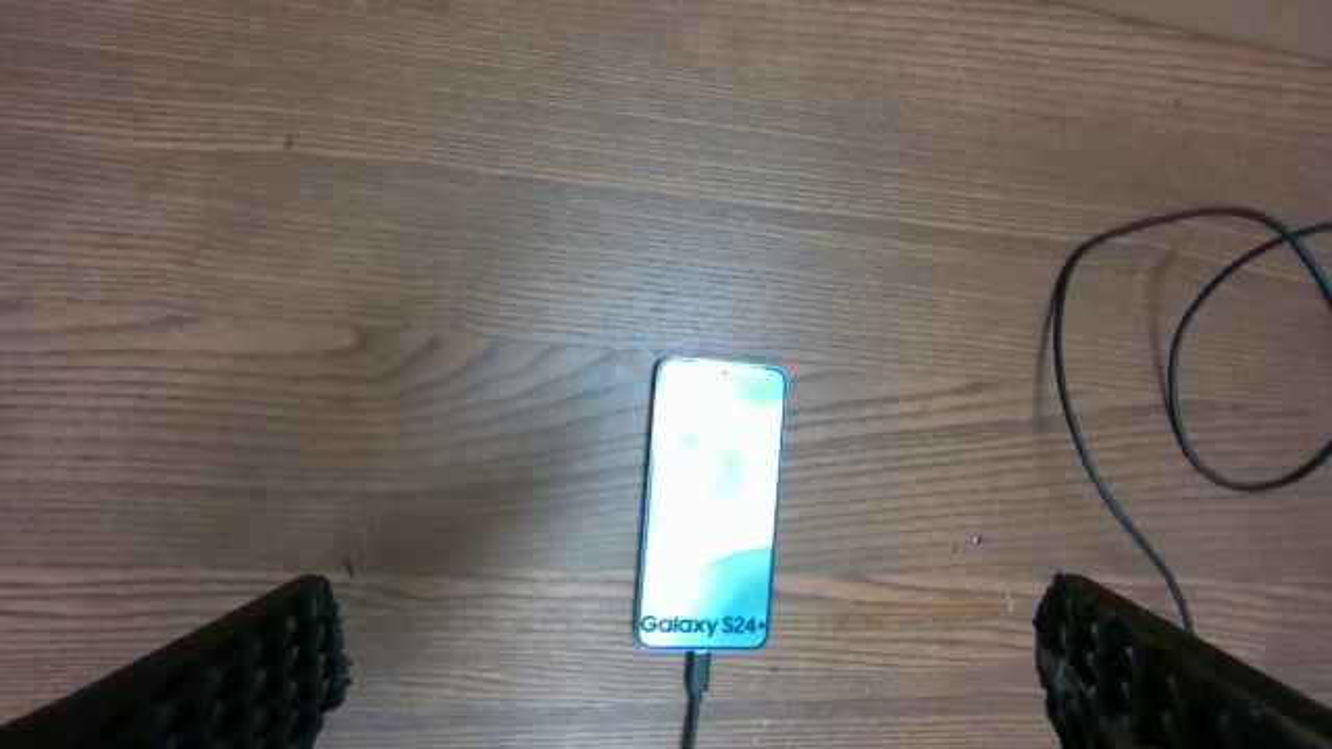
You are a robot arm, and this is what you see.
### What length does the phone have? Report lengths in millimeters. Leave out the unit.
158

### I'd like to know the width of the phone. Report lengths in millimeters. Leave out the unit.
73

